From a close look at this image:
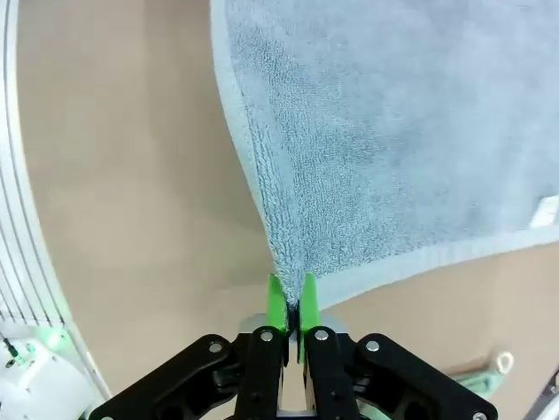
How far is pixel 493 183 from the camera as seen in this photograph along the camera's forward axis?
19.8cm

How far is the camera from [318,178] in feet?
0.596

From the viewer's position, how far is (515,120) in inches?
7.22

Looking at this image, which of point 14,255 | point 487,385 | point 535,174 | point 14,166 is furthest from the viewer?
point 14,255

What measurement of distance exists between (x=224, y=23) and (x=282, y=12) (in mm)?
32

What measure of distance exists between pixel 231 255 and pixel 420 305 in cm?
15.2

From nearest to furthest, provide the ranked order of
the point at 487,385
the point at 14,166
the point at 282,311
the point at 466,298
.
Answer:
the point at 282,311, the point at 466,298, the point at 487,385, the point at 14,166

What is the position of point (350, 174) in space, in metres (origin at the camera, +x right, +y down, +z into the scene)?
(0.042, -0.021, 0.186)

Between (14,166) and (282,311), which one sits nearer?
(282,311)

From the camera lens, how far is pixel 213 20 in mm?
150

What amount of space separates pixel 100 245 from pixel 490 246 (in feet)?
0.952

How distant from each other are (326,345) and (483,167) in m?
0.175

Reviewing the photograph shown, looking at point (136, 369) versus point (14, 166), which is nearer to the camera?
point (136, 369)

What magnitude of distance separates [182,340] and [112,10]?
0.773 feet

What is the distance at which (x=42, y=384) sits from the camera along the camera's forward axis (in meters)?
0.331

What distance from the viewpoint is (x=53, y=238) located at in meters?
0.192

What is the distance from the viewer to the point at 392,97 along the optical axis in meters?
0.176

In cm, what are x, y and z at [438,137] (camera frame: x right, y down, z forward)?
(10.1, -4.6, 18.5)

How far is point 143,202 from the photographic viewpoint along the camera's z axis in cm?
18.9

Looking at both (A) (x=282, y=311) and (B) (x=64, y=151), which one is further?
(B) (x=64, y=151)

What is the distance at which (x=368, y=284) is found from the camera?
0.701ft

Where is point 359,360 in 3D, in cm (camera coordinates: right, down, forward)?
(2.7, 5.0, 9.8)

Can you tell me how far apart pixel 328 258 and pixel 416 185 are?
0.242ft
